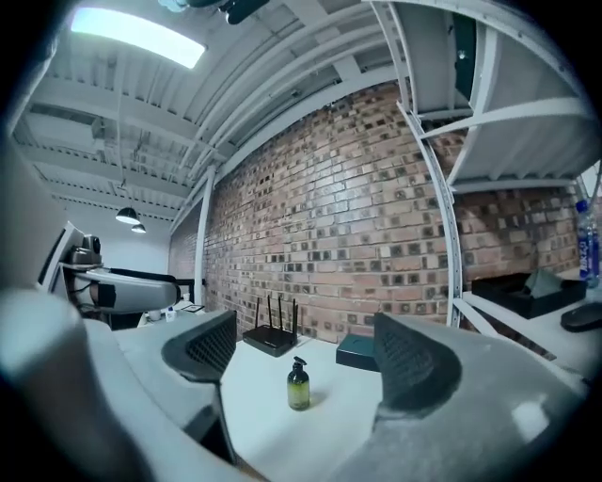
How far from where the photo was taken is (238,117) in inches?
45.55

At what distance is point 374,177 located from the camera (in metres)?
0.622

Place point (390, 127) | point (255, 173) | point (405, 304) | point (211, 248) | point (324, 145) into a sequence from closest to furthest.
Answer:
point (405, 304) < point (390, 127) < point (324, 145) < point (255, 173) < point (211, 248)

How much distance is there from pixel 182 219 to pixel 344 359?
15.710 feet

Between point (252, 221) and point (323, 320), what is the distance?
0.906 meters

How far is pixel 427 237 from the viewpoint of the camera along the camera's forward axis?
1.524 feet

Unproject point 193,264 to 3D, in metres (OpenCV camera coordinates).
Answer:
(-1.897, 0.387, 2.131)

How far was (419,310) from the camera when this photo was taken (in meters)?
0.440

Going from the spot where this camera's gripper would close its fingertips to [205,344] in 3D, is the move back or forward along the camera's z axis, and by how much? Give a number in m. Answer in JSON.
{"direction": "back", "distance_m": 0.056}

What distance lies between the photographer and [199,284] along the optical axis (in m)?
1.436

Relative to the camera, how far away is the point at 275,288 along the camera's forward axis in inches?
35.35

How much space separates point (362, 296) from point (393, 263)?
198 mm

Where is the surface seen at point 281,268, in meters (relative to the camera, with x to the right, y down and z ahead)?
(-0.126, 0.170, 0.886)

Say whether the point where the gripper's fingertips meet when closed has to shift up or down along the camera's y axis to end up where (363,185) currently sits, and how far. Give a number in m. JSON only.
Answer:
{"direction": "up", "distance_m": 0.333}

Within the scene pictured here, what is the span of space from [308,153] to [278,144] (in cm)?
42.6

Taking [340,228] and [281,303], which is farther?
[281,303]

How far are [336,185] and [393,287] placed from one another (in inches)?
22.79

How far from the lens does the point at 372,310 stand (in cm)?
55.2

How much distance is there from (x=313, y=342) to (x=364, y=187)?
2.706 feet

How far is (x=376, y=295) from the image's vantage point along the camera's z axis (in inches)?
21.80

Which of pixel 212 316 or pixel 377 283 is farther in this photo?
pixel 377 283

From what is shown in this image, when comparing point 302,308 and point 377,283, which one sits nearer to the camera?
point 377,283

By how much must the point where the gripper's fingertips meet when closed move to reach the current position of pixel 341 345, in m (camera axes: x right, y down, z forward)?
(0.172, 0.371, 0.393)

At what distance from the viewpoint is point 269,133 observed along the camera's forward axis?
4.050 ft

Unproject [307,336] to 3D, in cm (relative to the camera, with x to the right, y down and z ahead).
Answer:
(3.0, 52.9, 71.1)

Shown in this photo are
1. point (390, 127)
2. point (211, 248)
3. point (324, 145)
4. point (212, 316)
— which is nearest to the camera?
point (212, 316)

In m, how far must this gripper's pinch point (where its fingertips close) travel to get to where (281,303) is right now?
0.822
